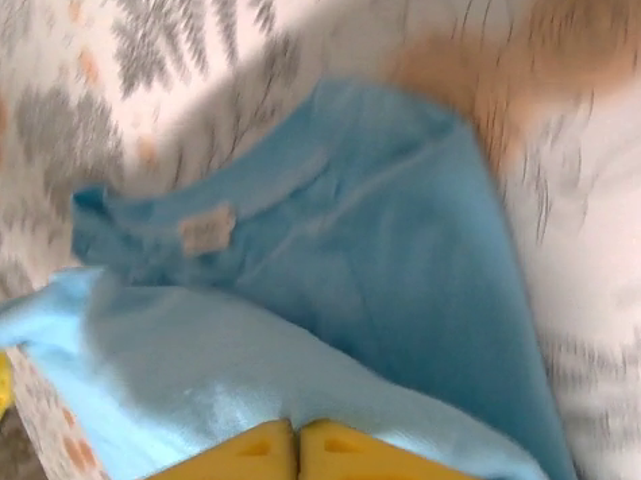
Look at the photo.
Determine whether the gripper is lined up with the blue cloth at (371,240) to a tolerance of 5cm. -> Yes
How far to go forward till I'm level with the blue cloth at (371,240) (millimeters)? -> 85
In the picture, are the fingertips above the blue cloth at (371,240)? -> No
